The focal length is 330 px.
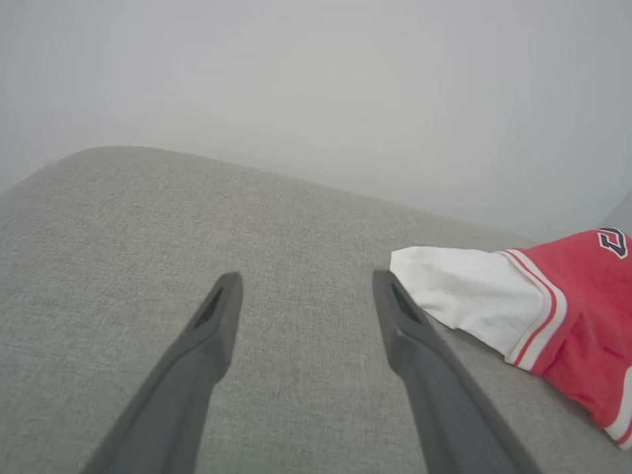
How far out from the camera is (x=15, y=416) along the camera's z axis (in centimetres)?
15.2

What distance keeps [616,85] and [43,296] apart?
0.78 meters

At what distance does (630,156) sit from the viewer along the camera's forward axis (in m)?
0.58

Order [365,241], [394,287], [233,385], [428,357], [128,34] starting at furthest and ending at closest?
[128,34] > [365,241] > [233,385] > [394,287] > [428,357]

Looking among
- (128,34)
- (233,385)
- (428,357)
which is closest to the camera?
(428,357)

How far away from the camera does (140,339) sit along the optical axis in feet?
0.63

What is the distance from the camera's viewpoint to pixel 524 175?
0.60 metres

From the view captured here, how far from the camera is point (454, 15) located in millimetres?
441

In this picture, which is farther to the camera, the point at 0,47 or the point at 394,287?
the point at 0,47

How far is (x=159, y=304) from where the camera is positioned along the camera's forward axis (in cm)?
21.1

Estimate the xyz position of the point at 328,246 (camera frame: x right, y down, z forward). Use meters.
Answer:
(0.010, 0.008, 0.286)

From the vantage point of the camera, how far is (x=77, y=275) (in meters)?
0.22

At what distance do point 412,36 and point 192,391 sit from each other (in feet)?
1.73

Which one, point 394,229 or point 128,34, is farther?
point 128,34

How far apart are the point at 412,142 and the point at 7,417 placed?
1.856 ft

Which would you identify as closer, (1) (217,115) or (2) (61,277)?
(2) (61,277)

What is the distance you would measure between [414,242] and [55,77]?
1.900 ft

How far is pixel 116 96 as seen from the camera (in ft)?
1.63

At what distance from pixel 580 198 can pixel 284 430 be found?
0.73 m

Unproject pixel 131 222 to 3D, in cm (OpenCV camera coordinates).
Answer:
(-15.3, -1.2, 26.7)

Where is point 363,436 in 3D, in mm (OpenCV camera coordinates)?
(25, 106, 176)

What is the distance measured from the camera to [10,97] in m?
0.49

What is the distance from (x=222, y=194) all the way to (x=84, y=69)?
1.196 feet
